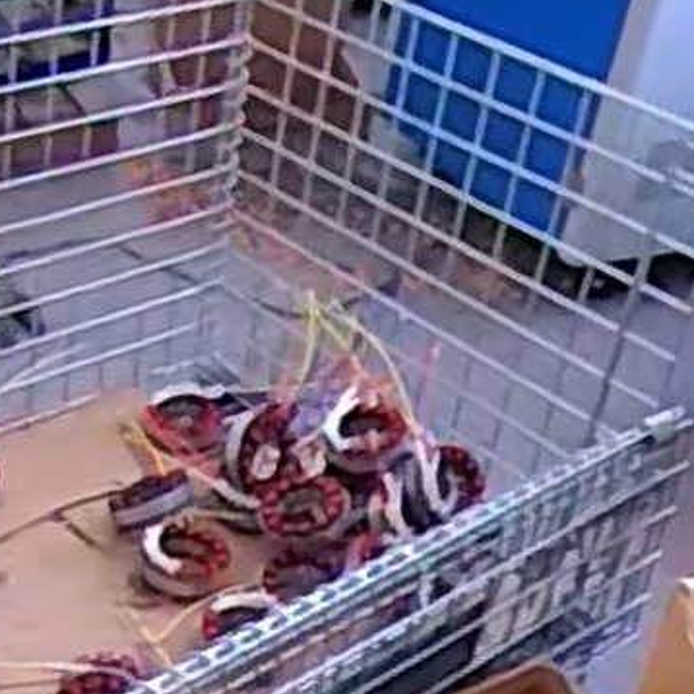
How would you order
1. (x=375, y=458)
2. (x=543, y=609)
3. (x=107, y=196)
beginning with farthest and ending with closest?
(x=107, y=196)
(x=375, y=458)
(x=543, y=609)

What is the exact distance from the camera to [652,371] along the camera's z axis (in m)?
1.409

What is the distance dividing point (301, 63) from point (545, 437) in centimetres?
47.8

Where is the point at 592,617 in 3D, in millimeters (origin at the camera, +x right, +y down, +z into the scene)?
(225, 250, 1412)

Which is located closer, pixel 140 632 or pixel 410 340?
pixel 140 632

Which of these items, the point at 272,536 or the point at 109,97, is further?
the point at 109,97

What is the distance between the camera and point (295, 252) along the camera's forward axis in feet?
5.558

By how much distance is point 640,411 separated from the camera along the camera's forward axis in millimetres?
1425

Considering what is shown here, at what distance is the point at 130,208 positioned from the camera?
1.697m

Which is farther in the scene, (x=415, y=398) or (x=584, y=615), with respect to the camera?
(x=415, y=398)

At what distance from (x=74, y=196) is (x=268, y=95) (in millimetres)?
240

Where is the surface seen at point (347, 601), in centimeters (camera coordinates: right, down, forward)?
(0.1, 18.5, 109.1)

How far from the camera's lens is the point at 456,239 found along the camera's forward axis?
1513 millimetres

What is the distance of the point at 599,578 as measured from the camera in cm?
139.1

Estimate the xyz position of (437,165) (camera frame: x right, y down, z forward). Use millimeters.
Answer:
(88, -179, 1512)

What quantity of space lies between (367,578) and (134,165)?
29.12 inches

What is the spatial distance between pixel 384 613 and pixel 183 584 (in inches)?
12.50

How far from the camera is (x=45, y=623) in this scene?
4.486ft

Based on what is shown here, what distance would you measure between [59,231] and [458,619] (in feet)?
2.312

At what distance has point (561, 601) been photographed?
4.477 feet

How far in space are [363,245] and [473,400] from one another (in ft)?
0.691

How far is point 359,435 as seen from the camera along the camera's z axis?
1.576m

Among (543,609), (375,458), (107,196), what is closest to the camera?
(543,609)
